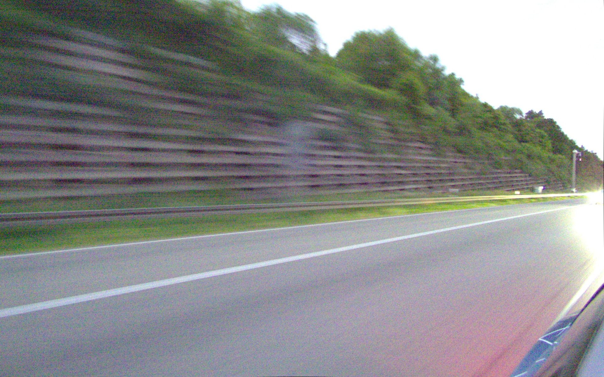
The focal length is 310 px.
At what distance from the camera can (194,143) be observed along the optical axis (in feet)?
46.5

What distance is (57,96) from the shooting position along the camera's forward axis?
11236mm

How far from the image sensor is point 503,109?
63.2m

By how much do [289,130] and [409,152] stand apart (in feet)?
48.3

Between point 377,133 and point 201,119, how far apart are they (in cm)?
1441

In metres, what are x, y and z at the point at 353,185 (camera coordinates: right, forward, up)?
(3.73, 20.92, -0.02)

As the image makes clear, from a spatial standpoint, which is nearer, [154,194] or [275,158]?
[154,194]

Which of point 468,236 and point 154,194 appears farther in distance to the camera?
point 154,194

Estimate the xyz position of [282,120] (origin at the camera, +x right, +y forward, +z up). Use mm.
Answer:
(-837, 17507, 3475)

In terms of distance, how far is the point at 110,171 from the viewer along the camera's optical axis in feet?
38.8

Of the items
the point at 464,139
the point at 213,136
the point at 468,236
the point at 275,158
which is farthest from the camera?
the point at 464,139

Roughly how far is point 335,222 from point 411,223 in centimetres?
302

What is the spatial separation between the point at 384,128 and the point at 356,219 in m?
13.1

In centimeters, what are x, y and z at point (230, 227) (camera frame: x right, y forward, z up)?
(-220, 1011, -132)

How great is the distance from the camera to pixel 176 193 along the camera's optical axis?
13012 mm

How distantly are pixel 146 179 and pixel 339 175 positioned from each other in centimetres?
1155

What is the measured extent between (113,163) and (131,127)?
155 cm

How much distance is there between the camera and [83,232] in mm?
7932

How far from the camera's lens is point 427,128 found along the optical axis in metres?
29.5

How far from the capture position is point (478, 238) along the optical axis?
349 inches

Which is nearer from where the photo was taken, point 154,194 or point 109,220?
point 109,220

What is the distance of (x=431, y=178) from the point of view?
2815cm

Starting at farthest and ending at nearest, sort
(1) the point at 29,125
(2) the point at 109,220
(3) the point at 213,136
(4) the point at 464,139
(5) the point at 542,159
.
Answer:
1. (5) the point at 542,159
2. (4) the point at 464,139
3. (3) the point at 213,136
4. (1) the point at 29,125
5. (2) the point at 109,220
